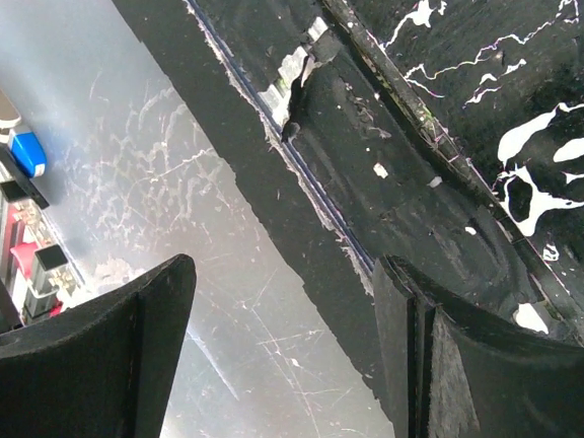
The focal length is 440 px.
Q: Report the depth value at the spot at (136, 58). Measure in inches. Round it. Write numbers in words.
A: Thirteen inches.
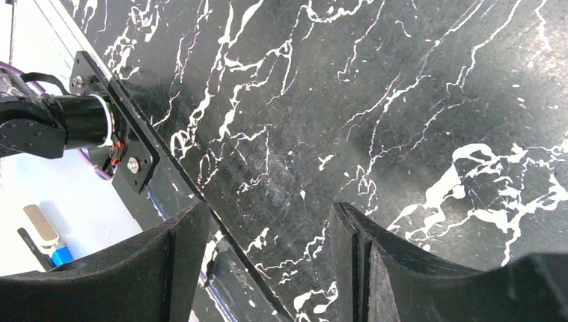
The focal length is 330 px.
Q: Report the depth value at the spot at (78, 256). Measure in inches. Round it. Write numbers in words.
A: Twenty-three inches.
